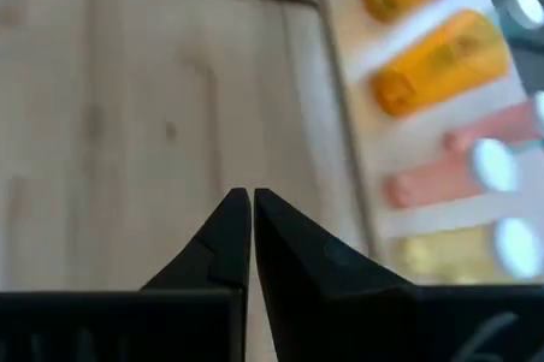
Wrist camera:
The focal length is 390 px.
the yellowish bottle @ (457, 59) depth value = 21.1 centimetres
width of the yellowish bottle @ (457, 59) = 3.8 centimetres
